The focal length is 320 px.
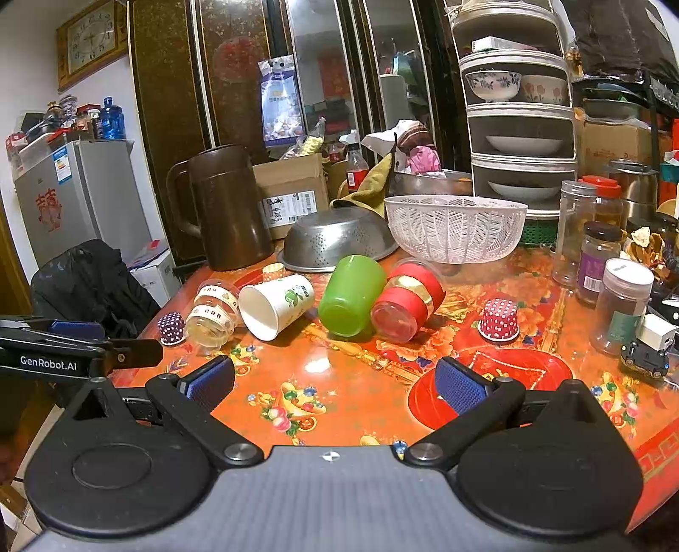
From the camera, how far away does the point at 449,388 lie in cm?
11.5

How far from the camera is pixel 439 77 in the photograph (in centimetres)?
102.1

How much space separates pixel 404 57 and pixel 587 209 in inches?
41.62

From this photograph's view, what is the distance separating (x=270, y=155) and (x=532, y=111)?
0.938 metres

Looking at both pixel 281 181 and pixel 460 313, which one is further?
pixel 281 181

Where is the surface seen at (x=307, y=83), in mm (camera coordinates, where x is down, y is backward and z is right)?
(-760, -1019, -103)

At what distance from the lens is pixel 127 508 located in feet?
0.108

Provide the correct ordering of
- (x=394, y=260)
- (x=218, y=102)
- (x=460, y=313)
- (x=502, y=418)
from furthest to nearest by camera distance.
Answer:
(x=218, y=102)
(x=394, y=260)
(x=460, y=313)
(x=502, y=418)

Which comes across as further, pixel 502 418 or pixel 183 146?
pixel 183 146

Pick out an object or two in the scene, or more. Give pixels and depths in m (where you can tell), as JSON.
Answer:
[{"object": "white paper cup", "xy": [276, 304], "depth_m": 0.352}, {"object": "green plastic cup", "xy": [349, 294], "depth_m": 0.342}, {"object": "lettered band", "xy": [211, 312]}]

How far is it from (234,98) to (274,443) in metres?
1.207

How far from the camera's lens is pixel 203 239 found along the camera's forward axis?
2.101ft

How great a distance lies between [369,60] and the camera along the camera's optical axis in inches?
39.47

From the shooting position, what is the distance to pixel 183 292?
575mm

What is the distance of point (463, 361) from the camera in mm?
294

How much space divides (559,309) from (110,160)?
1.868 m

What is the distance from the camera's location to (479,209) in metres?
0.365

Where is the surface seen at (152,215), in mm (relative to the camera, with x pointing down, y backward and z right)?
(-418, -1653, -1105)
